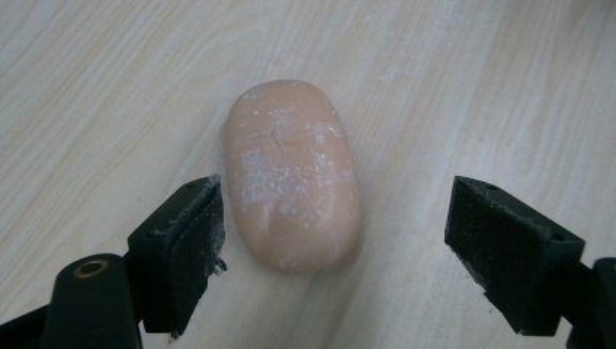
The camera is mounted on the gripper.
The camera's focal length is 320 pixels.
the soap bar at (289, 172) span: 0.089 m
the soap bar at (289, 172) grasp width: 0.057 m
